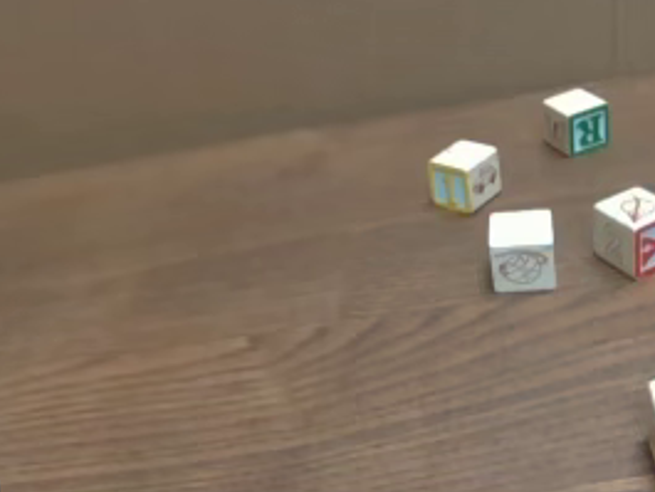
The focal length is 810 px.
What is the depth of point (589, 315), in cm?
37.5
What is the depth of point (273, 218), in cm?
50.9
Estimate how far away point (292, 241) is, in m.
0.480
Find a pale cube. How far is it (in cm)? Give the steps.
Pixel: (517, 228)
Endpoints: (519, 211), (524, 290)
Size in pixels = sqrt((524 - 519)^2 + (290 - 211)^2) = 79 px
Physical size: about 3.9 cm
Depth = focal length * physical size / size in pixels = 810 * 3.9 / 79 = 40.0 cm
